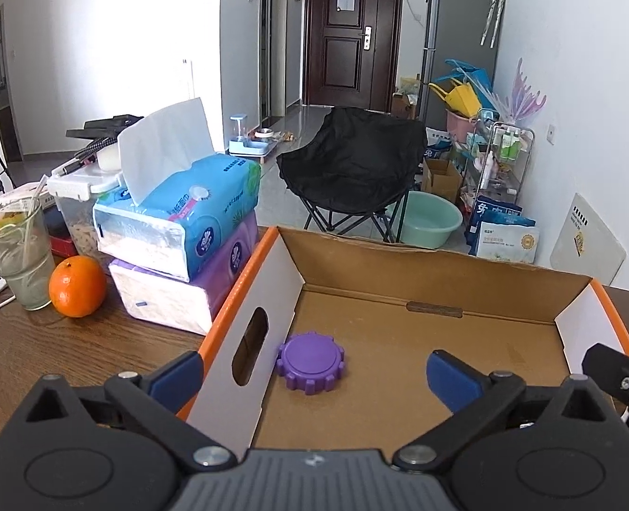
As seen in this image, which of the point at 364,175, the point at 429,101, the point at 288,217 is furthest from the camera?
the point at 429,101

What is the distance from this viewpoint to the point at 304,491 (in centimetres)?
4.8

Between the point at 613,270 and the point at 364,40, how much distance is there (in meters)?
3.97

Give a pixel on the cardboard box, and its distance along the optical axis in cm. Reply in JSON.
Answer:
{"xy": [436, 282], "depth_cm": 31.3}

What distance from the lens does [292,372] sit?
0.25 metres

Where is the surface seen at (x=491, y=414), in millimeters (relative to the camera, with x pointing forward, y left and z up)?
(70, -42, -38)

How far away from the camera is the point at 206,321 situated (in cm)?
28.6

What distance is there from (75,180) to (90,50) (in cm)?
306.0

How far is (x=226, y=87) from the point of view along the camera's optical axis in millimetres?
2384

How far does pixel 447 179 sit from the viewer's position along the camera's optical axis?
1.91m

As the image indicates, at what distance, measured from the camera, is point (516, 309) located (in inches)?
12.23

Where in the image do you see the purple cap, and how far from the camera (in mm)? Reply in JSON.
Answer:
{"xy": [312, 362], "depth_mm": 257}

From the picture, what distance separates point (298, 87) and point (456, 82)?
2.52 m

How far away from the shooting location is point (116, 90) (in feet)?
7.80

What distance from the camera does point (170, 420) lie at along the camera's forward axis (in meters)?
0.07

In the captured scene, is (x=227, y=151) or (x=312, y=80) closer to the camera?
(x=227, y=151)

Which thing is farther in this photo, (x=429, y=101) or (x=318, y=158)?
(x=429, y=101)

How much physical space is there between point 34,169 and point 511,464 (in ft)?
13.43

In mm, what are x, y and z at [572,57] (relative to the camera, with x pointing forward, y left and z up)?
(1049, -1135, 889)
